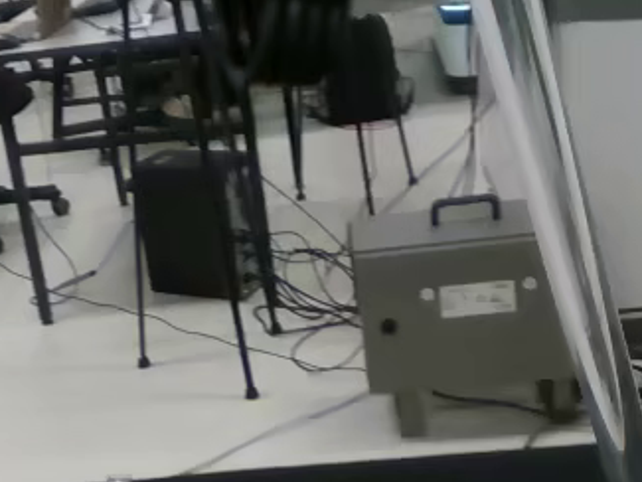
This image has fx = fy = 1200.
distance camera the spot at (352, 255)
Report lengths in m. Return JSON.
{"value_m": 2.27}
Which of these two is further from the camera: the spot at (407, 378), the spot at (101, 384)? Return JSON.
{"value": "spot at (101, 384)"}
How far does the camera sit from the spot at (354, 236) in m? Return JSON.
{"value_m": 2.36}
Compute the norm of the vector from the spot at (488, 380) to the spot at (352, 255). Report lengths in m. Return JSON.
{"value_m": 0.36}
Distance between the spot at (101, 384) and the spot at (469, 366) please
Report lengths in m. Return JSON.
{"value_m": 0.91}
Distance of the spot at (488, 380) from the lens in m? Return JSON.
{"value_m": 2.34}
